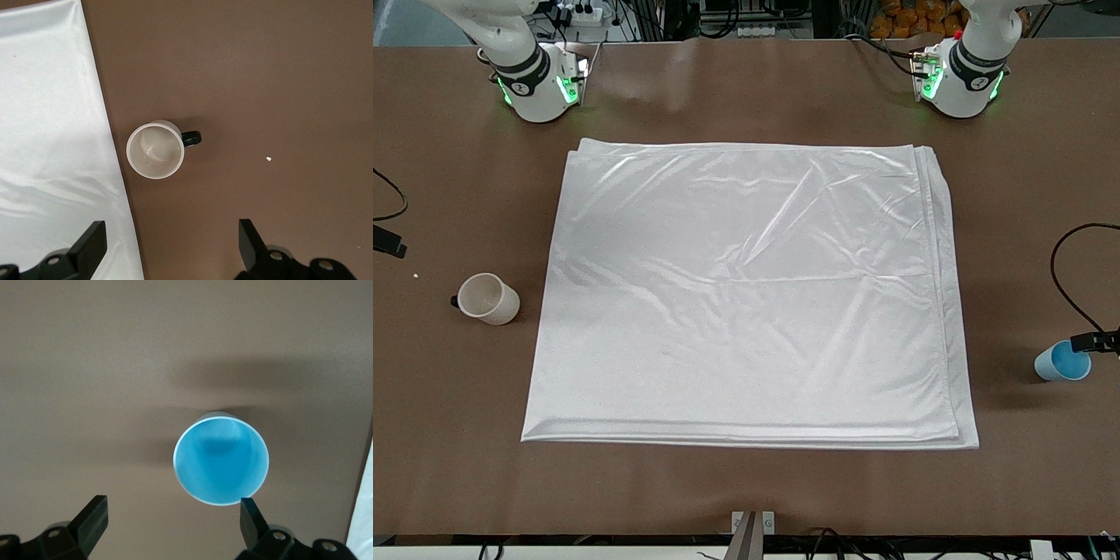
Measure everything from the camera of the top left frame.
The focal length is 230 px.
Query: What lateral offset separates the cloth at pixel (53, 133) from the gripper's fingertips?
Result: Around 257 millimeters to the left.
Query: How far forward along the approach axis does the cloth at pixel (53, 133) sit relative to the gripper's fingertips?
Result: 296 millimeters ahead.
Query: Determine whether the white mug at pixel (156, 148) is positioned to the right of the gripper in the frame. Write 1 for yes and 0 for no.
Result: 0
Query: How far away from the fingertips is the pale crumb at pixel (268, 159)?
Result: Roughly 346 millimeters.
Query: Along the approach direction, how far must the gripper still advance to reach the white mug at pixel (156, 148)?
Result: 298 millimeters in the pointing direction.
